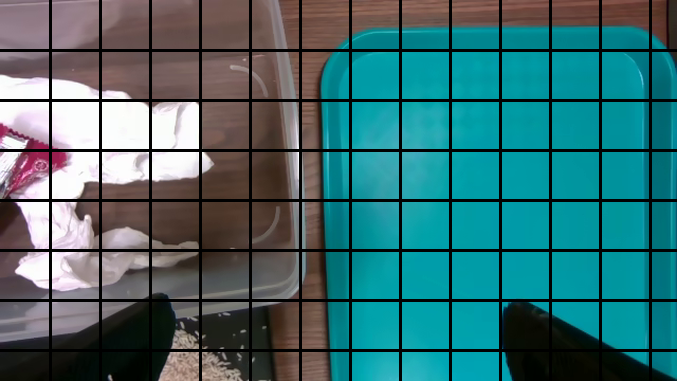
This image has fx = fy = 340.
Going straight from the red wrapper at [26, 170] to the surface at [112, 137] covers 0.055 metres.
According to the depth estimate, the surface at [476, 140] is 0.294 metres from the camera.
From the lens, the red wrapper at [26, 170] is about 0.229 metres away.
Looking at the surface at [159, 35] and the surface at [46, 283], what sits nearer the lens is the surface at [46, 283].
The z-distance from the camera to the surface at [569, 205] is 0.301 metres.
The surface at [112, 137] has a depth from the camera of 0.253 metres.
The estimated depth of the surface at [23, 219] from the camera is 0.266 metres.
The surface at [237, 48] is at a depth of 0.279 metres.
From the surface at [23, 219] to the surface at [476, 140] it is 0.371 metres.
